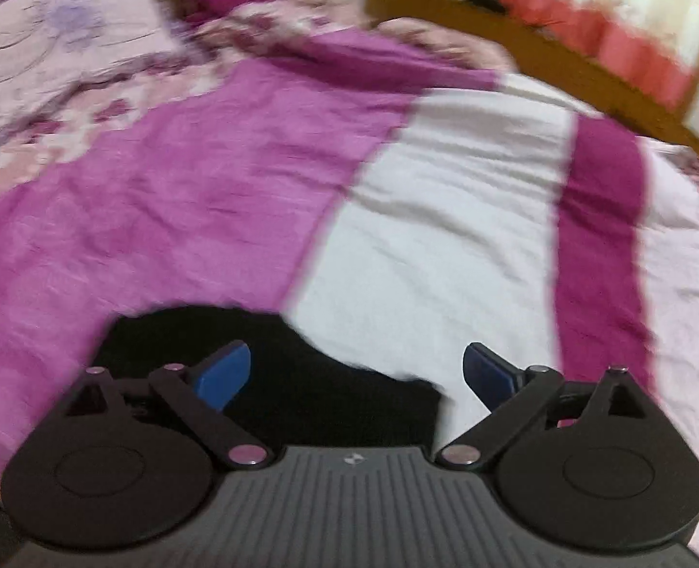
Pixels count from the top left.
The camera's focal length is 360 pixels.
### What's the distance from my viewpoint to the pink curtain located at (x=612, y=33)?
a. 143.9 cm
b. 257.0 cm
a

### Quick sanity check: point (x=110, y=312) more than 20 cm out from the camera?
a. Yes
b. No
a

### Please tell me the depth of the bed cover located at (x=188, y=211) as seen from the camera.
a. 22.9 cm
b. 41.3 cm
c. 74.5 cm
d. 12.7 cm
b

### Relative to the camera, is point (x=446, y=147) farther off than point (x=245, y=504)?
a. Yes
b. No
a

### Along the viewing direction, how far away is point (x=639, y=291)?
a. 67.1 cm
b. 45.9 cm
b

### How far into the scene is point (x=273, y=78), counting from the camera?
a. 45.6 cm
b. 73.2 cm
b

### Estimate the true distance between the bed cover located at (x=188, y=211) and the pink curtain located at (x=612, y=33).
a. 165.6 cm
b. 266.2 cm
b

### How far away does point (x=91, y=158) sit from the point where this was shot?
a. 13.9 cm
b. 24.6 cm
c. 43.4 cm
c

